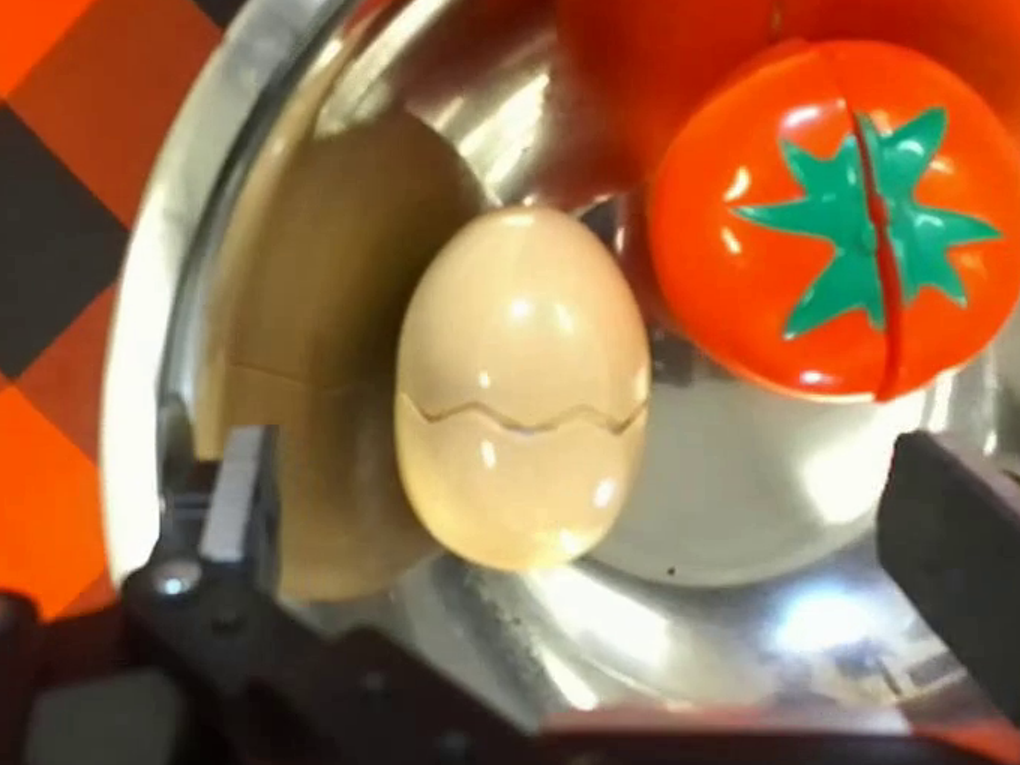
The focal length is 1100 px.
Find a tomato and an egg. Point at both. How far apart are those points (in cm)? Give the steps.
Tomato: pixel (837, 192), depth ~ 16.3 cm
Egg: pixel (524, 368), depth ~ 17.4 cm
Gap across the image ~ 5.2 cm
Depth gap = 17.4 - 16.3 = 1.1 cm
Total distance = sqrt(gap across the image**2 + depth gap**2) = sqrt(5.2**2 + 1.1**2) = 5.3 cm
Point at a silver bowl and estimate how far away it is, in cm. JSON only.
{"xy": [377, 120], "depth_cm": 16.6}
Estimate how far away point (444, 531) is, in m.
0.19
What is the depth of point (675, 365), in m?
0.21
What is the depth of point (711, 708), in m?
0.20
